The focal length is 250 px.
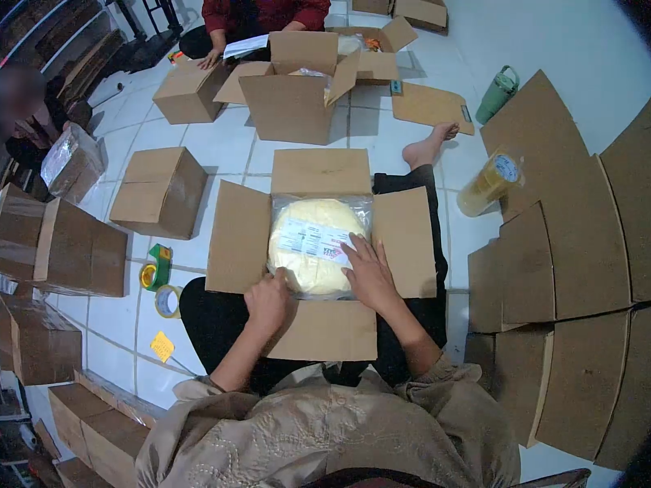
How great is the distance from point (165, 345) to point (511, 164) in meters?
1.062

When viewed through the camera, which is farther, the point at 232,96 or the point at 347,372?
the point at 232,96

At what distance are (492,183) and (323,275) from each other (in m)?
0.476

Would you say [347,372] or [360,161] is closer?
[347,372]

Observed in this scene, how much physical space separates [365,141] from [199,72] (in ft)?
2.121

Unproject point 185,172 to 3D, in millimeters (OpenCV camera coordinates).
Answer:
(-388, -200, 602)

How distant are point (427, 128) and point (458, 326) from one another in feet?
2.178

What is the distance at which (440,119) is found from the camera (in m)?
0.766

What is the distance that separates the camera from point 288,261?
49.6cm

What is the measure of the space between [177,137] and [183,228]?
40.5cm

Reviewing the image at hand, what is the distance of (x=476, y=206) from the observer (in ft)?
2.059

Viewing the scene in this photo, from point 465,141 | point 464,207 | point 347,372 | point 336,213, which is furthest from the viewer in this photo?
point 465,141

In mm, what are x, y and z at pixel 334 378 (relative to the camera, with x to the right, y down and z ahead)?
(19, 246, 411)

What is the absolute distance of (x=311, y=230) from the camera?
0.511 m

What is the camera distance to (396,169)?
0.707 m

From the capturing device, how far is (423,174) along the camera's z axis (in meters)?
0.671

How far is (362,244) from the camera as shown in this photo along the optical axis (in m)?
0.480

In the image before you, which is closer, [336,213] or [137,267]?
[336,213]

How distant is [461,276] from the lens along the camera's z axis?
631 mm

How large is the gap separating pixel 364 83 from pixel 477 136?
481 mm

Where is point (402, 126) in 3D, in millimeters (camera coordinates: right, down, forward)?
(271, -407, 778)

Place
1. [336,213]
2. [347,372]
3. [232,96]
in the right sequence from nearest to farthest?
[347,372]
[336,213]
[232,96]

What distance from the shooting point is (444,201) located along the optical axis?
2.296 feet
